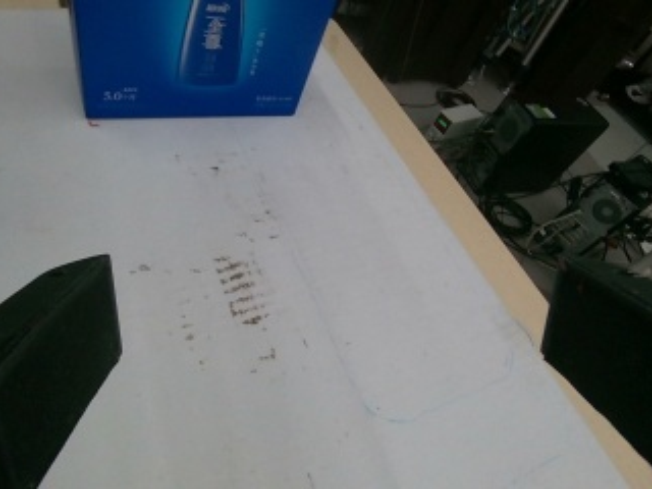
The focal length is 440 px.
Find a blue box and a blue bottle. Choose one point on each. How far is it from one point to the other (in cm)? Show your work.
Blue box: at (182, 58), depth: about 44.4 cm
Blue bottle: at (208, 66), depth: about 46.3 cm
Offset in the image plane: about 2.3 cm
Depth offset = 46.3 - 44.4 = 1.9 cm
Total distance = sqrt(offset in the image plane^2 + depth offset^2) = sqrt(2.3^2 + 1.9^2) = 3.0 cm
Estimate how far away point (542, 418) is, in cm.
39.2
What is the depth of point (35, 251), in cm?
36.1
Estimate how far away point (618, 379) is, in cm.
7.5
